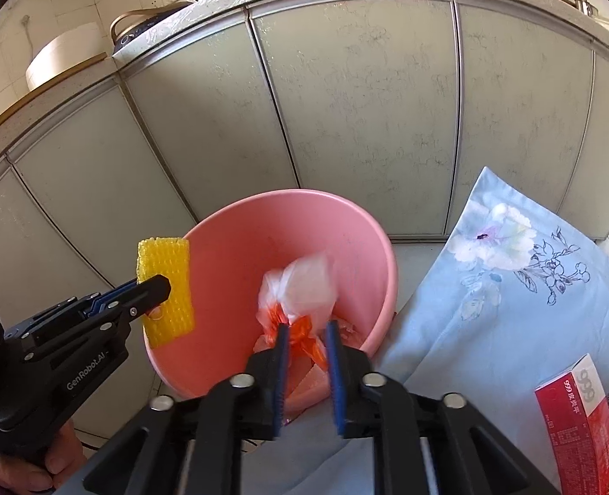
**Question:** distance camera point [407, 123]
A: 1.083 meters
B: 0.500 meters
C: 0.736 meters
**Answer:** B

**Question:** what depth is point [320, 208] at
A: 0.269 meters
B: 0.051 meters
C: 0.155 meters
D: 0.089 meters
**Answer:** A

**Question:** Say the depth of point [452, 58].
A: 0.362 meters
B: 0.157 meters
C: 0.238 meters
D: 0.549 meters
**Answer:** A

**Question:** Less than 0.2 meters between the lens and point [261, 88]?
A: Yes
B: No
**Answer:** B

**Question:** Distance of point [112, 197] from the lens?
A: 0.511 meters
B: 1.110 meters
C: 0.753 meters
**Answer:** A

